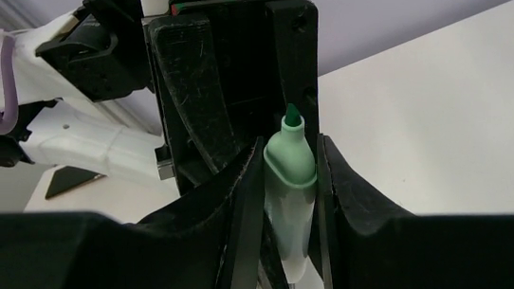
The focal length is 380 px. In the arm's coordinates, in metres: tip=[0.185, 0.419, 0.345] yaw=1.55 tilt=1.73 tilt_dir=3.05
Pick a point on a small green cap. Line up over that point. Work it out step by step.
Small green cap: at (289, 122)
Spot straight below the gripper: below the picture
Error right in the picture ~ 0.007 m
Error up in the picture ~ -0.010 m, after correcting for the viewing angle (in raw pixels, the point is above the landing spot)
Picture right, in the arm's axes = (cos(yaw), sin(yaw)) = (cos(1.55), sin(1.55)) = (0.021, 1.000)
Picture up, in the arm's axes = (-sin(yaw), cos(yaw)) = (-1.000, 0.021)
Move = error right * picture right + error up * picture up = 0.007 * (0.021, 1.000) + (-0.010) * (-1.000, 0.021) = (0.010, 0.007) m
Goal = tip + move = (0.185, 0.419) + (0.010, 0.007) = (0.195, 0.426) m
Length of the move = sqrt(0.010**2 + 0.007**2) = 0.012 m
Lined up to begin with (within 0.02 m)? 0.012 < 0.02, so yes
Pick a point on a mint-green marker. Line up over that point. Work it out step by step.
Mint-green marker: at (287, 153)
Spot straight below the gripper: below the picture
Error right in the picture ~ 0.004 m
Error up in the picture ~ -0.019 m, after correcting for the viewing angle (in raw pixels, the point is above the landing spot)
Picture right, in the arm's axes = (cos(yaw), sin(yaw)) = (cos(1.55), sin(1.55)) = (0.021, 1.000)
Picture up, in the arm's axes = (-sin(yaw), cos(yaw)) = (-1.000, 0.021)
Move = error right * picture right + error up * picture up = 0.004 * (0.021, 1.000) + (-0.019) * (-1.000, 0.021) = (0.019, 0.004) m
Goal = tip + move = (0.185, 0.419) + (0.019, 0.004) = (0.204, 0.423) m
Length of the move = sqrt(0.019**2 + 0.004**2) = 0.019 m
Lined up to begin with (within 0.02 m)? 0.019 < 0.02, so yes
